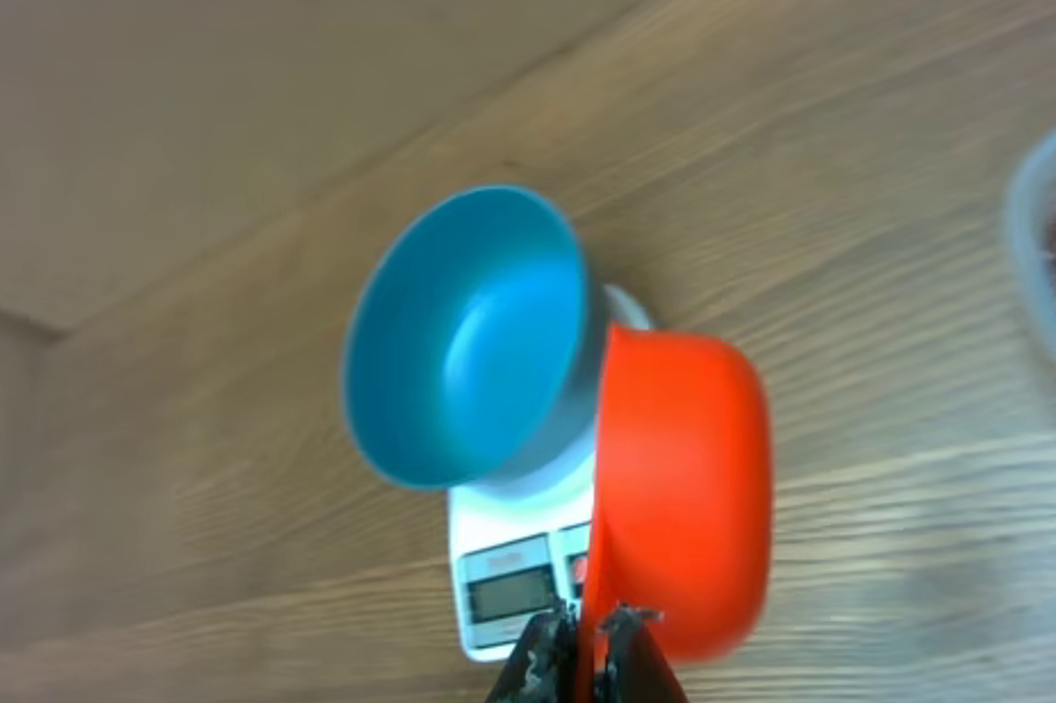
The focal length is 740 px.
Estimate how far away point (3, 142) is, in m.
0.613
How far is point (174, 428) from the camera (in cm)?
71.3
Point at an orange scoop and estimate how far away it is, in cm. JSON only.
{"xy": [686, 458], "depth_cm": 10.7}
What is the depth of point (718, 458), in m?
0.108
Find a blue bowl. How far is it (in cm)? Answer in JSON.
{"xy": [479, 331], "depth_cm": 46.4}
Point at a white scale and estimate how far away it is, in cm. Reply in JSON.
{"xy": [524, 515], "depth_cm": 42.8}
